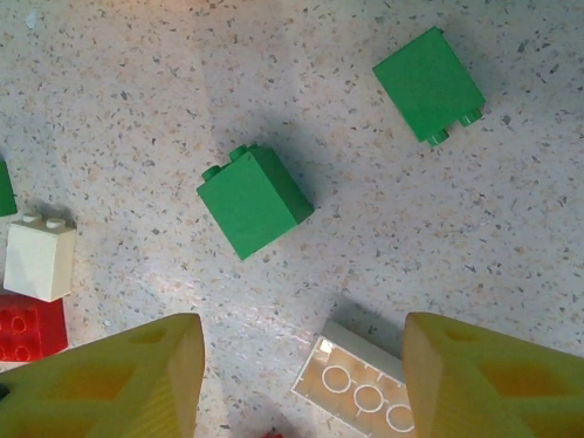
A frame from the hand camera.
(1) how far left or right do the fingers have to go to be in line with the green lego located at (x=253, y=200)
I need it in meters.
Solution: 0.020 to the left
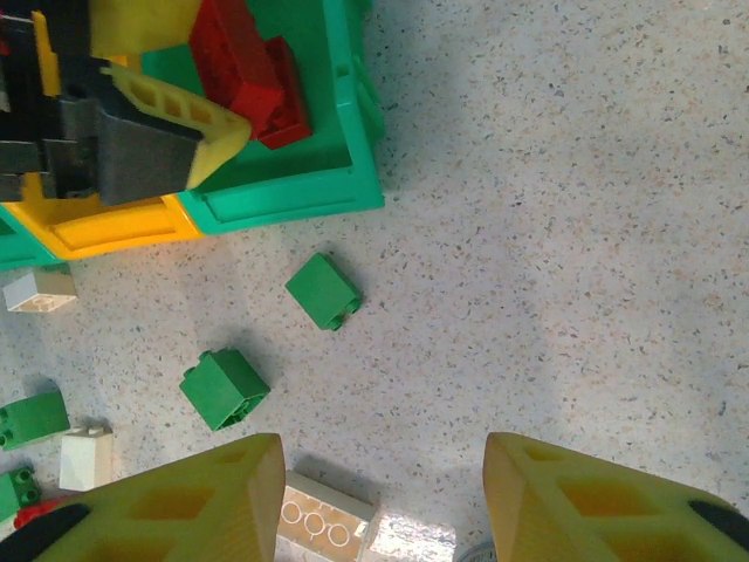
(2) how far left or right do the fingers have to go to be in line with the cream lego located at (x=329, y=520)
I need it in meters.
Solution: 0.030 to the left
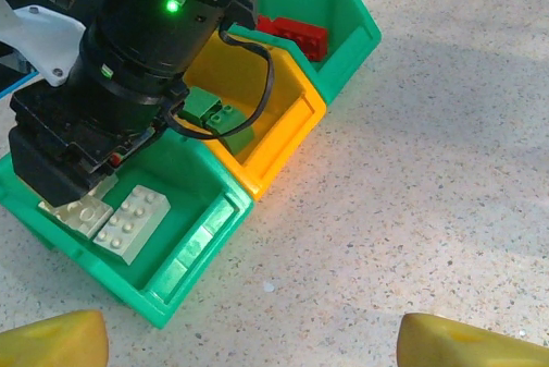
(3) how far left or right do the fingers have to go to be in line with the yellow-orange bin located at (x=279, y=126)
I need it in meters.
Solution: 0.024 to the right
